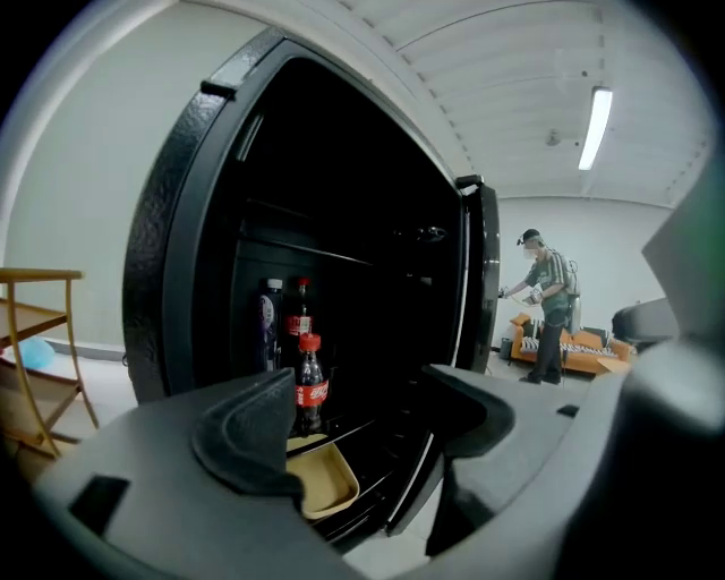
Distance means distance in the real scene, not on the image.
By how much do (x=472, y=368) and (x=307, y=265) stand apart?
0.42m

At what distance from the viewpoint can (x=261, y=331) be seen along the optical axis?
307mm

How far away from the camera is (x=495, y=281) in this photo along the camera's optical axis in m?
0.24

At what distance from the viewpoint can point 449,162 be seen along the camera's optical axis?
1.88m

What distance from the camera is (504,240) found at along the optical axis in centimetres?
244.7

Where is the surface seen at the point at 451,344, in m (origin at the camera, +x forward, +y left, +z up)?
(0.265, -0.153, -0.104)

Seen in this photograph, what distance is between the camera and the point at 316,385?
0.21 m

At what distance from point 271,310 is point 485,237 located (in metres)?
0.41

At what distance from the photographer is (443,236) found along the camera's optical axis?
280mm

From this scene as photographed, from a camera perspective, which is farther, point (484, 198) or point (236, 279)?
point (236, 279)

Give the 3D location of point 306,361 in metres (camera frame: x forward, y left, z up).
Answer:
(0.218, 0.077, -0.107)

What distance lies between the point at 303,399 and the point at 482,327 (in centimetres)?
29.4

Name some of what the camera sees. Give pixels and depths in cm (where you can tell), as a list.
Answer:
- soda bottle (310, 381): 20.7 cm
- tan tray (322, 482)

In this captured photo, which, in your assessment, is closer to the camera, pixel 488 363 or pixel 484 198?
pixel 484 198

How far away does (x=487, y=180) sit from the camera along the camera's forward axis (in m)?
2.39

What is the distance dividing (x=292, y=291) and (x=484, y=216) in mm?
430

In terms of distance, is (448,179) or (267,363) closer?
(448,179)

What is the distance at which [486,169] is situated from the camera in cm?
211.2
